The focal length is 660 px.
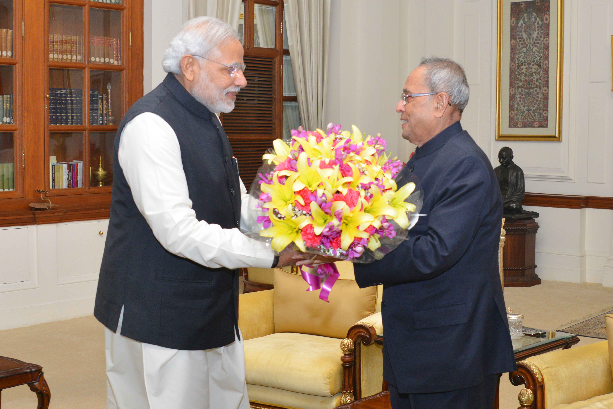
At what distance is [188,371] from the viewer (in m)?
1.98

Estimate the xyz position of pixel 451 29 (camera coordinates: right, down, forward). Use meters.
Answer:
(1.85, -2.23, 8.34)

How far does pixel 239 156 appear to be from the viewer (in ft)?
23.1

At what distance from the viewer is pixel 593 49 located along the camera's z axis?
7.38 m

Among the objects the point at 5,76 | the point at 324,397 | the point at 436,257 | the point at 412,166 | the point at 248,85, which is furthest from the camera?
the point at 248,85

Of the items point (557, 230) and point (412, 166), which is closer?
point (412, 166)

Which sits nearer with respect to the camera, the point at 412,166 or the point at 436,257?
the point at 436,257

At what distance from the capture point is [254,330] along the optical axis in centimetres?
364

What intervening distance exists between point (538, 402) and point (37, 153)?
15.0 ft

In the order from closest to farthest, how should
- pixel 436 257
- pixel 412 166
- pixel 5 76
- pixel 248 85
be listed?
pixel 436 257, pixel 412 166, pixel 5 76, pixel 248 85

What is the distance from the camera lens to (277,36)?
24.0 feet

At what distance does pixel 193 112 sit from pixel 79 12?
4.28m

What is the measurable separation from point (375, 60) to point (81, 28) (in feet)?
11.6

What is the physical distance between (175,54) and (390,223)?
87cm

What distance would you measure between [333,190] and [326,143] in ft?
0.50

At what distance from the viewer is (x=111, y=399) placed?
6.95ft

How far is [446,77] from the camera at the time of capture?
6.87 feet

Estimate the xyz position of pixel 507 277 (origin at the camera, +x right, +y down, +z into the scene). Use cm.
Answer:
(224, 81, 729)

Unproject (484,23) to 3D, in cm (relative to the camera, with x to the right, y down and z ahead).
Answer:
(220, -224, 809)

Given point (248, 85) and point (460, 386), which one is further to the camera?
point (248, 85)

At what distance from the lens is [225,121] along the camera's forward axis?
688 cm

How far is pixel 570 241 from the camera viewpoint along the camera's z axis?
7527 millimetres

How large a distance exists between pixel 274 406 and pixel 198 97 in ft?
5.67
